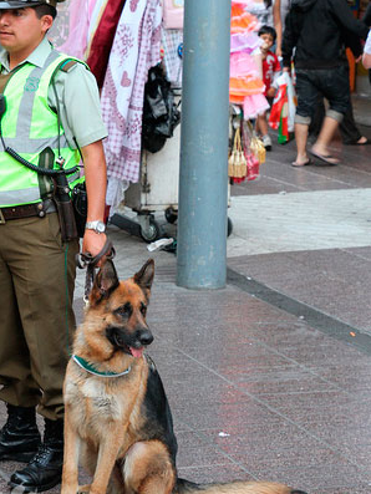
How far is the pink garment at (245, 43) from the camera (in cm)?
894.5
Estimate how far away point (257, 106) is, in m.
9.008
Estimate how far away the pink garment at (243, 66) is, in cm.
908.6
